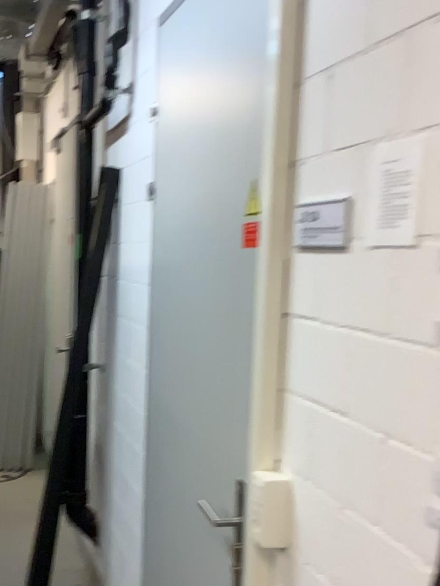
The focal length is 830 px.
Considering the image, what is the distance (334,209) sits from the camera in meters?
1.47

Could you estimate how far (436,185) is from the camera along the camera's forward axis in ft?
3.80

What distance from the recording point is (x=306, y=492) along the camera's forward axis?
1.55 m

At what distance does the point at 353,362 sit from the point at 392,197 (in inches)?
11.1

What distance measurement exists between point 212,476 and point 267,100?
0.93 m

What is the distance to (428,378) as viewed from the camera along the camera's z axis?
1.17m

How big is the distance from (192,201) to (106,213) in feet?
4.18

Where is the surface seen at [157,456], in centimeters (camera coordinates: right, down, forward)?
(-20, 52, 263)

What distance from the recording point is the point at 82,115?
13.0 feet

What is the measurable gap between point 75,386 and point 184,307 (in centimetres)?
121

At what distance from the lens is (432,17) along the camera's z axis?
1.18 metres

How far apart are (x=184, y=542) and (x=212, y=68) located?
1.27m

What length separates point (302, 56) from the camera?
63.9 inches

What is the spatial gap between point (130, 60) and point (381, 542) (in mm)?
2326

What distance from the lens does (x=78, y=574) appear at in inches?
151

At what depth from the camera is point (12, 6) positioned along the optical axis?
4.85 meters

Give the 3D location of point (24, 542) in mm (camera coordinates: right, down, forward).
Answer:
(-1050, 1342, 4361)

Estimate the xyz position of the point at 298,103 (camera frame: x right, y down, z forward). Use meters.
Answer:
(0.15, -0.36, 1.63)
